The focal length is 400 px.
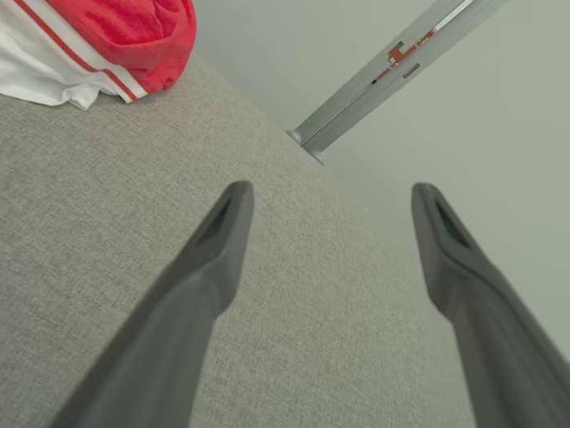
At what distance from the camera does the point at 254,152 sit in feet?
1.235

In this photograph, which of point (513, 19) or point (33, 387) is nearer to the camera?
point (33, 387)

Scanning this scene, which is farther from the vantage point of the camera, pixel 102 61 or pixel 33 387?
pixel 102 61

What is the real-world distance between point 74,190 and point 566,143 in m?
0.826

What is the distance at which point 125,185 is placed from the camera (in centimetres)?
25.3

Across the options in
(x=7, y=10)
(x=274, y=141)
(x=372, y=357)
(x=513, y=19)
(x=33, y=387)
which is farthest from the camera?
(x=513, y=19)

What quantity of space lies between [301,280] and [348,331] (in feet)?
0.185

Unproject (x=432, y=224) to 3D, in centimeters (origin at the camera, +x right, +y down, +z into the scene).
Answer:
(3.3, 0.2, 8.7)

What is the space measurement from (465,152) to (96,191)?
0.704 m

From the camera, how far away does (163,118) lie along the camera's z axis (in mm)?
311

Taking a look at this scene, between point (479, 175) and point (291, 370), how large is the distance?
0.672 m

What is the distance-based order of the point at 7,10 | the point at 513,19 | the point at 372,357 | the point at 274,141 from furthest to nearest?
1. the point at 513,19
2. the point at 274,141
3. the point at 372,357
4. the point at 7,10

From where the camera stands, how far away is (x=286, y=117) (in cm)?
76.6

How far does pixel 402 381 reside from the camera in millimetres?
336

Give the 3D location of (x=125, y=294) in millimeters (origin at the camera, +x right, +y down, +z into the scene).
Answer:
(-83, 41, 218)

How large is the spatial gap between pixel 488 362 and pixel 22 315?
19.0 cm

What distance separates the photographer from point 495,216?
83.0 cm

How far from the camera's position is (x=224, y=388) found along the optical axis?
22.8 cm

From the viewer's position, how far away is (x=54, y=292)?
19.6 cm

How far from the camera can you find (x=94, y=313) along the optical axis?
0.668 feet

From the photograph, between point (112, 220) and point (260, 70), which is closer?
point (112, 220)

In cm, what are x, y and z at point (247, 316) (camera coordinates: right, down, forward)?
(-2.3, 6.5, 26.3)

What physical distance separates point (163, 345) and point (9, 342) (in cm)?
14.7
